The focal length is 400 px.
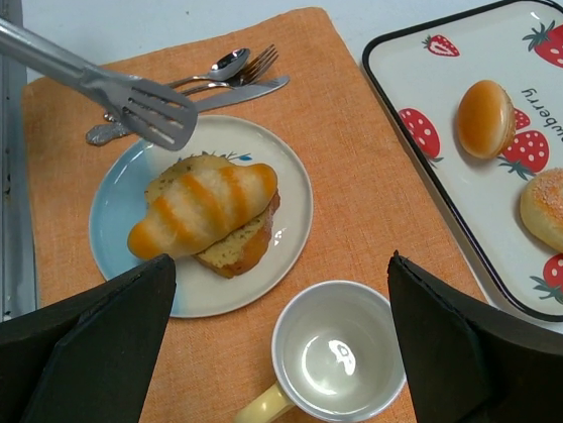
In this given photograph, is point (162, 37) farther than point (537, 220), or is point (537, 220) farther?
point (162, 37)

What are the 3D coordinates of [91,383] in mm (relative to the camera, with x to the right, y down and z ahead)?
(-43, 39, 89)

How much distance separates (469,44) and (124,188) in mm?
430

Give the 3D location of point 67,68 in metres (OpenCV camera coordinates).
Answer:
(-0.154, -0.103, 0.291)

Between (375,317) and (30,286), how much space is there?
1.040 ft

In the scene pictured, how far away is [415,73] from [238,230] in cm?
28.5

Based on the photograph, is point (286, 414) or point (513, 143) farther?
point (513, 143)

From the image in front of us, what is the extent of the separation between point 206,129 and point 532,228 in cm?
33.4

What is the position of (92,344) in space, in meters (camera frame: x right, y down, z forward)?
(-0.043, 0.030, 0.090)

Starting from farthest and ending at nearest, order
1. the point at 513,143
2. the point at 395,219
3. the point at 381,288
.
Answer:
the point at 513,143 → the point at 395,219 → the point at 381,288

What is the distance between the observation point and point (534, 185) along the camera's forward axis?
35.5 centimetres

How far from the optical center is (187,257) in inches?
14.09

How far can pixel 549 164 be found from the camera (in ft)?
1.287

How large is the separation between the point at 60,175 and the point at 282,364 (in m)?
0.311

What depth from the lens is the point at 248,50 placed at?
44.6 cm

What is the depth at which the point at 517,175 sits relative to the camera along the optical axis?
389mm

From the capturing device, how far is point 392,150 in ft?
1.298

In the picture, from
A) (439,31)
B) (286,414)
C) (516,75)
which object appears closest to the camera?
(286,414)

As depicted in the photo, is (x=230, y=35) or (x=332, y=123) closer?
(x=332, y=123)

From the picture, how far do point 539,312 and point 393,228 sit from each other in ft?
0.457

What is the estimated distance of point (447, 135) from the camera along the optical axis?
41.6cm

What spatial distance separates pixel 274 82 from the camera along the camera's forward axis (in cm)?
45.2

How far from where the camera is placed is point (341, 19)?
50.4cm
